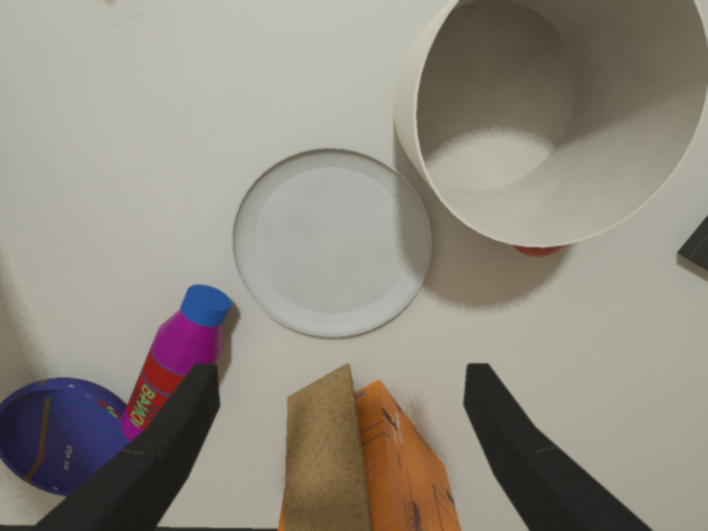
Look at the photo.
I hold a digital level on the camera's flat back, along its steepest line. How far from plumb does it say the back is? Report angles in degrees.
69

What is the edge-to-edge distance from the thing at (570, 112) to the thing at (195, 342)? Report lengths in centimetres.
15

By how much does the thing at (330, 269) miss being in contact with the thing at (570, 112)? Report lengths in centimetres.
1

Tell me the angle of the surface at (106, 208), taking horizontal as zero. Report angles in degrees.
0

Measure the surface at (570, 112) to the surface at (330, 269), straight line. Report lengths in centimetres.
18

